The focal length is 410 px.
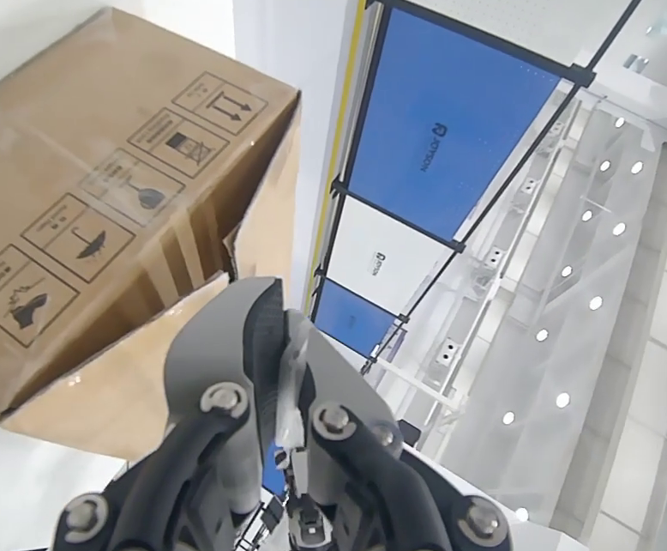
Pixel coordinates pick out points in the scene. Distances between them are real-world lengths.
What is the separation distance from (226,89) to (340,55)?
2312 millimetres

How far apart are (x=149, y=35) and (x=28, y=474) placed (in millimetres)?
522

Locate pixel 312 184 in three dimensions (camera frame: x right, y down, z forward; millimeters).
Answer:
(-151, -644, 2989)

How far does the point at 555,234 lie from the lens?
22.440 feet

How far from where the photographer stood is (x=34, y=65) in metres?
0.24

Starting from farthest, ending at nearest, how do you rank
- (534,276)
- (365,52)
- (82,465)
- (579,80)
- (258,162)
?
(534,276) > (365,52) > (579,80) > (82,465) > (258,162)

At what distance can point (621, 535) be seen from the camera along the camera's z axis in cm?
414.6

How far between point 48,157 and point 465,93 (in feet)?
8.15

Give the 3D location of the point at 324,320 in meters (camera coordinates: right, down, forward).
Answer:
(-0.102, 0.534, 4.890)

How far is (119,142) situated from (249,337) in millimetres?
175

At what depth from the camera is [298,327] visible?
0.382 ft

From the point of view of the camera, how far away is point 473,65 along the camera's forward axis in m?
2.24

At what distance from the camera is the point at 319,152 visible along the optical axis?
9.133 ft

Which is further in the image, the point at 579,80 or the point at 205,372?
the point at 579,80

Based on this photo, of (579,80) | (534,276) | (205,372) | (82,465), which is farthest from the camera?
(534,276)

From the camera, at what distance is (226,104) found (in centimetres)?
24.3

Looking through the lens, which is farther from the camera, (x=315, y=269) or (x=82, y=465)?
(x=315, y=269)

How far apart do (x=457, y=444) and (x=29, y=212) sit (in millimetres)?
6523

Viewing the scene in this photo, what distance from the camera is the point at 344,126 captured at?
9.580 ft

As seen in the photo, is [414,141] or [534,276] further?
[534,276]

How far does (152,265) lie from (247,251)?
5.4cm

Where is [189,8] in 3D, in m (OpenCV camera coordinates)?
(-0.123, -0.231, 0.350)

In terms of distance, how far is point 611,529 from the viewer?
4167mm
